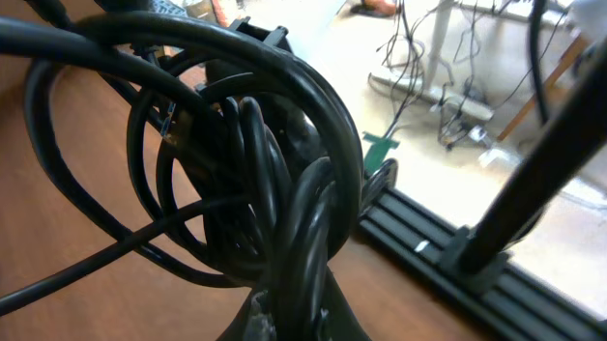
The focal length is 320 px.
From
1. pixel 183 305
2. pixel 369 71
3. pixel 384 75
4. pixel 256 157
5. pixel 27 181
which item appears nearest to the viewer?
pixel 256 157

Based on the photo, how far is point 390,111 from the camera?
64.59 inches

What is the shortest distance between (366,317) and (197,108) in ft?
0.866

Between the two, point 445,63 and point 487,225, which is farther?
point 445,63

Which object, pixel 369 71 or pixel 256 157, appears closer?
pixel 256 157

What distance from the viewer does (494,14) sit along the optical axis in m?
1.882

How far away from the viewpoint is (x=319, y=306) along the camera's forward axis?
7.3cm

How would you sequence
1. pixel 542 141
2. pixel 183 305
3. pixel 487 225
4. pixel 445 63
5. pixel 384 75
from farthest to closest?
1. pixel 384 75
2. pixel 445 63
3. pixel 183 305
4. pixel 487 225
5. pixel 542 141

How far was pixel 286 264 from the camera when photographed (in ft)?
0.257

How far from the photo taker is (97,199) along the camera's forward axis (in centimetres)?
41.6

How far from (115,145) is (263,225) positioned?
0.474 metres

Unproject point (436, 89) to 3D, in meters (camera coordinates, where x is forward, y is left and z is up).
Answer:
(1.590, -0.676, 0.412)

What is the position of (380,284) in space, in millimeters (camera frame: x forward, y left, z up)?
(306, -75, -111)

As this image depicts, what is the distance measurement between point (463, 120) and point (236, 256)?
1.669 metres

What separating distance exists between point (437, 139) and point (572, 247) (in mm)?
658

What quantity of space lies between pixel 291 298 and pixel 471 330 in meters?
0.272

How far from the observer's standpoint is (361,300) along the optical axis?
0.299 m

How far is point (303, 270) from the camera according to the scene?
0.250 feet

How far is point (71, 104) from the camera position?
0.553m

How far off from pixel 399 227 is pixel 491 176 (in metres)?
1.247

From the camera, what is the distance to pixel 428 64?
5.144 feet

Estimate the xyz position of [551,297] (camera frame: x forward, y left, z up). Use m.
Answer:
(0.262, -0.209, -0.107)

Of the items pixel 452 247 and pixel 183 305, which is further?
pixel 183 305
